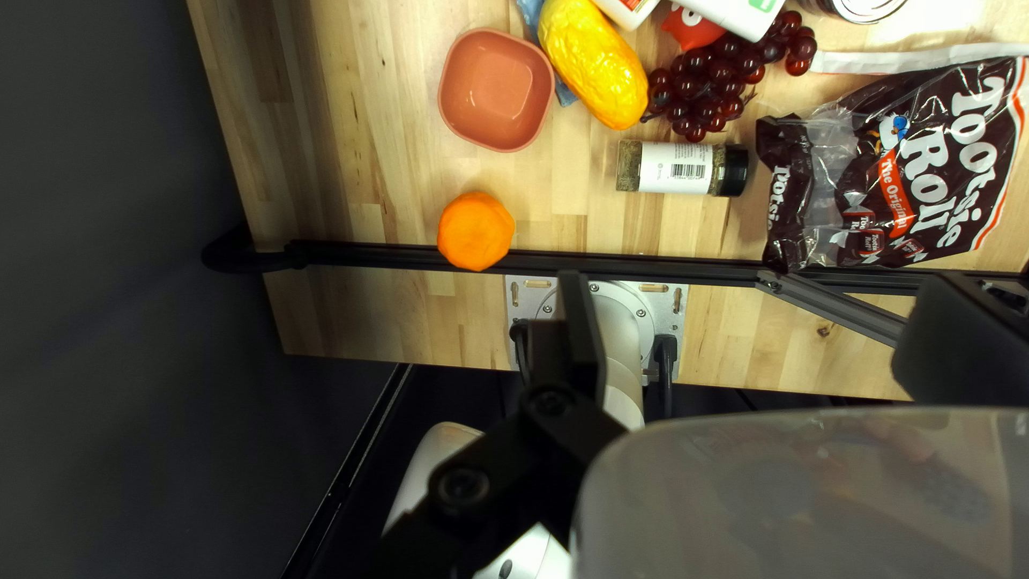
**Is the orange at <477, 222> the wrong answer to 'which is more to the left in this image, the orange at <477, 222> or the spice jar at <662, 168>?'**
No.

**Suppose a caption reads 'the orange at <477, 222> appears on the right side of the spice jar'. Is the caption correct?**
No.

